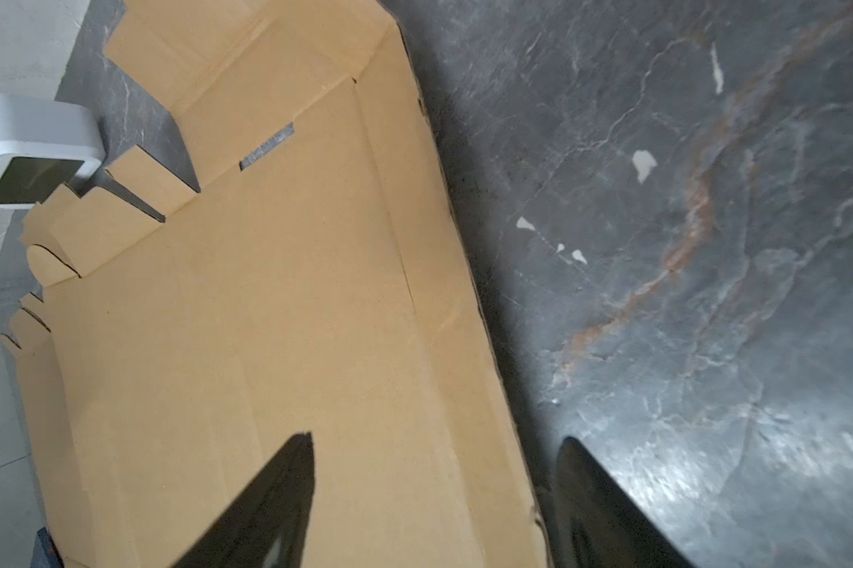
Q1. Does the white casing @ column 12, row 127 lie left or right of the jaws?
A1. Left

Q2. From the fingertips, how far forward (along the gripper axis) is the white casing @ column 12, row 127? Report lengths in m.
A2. 0.247 m

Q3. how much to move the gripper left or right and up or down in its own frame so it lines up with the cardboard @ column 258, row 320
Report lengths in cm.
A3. Left by 11.5 cm and down by 7.2 cm

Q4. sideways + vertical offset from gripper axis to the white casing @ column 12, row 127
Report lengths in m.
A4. Left by 0.332 m and up by 0.028 m

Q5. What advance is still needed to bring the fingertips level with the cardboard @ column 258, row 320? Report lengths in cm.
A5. 14.2 cm

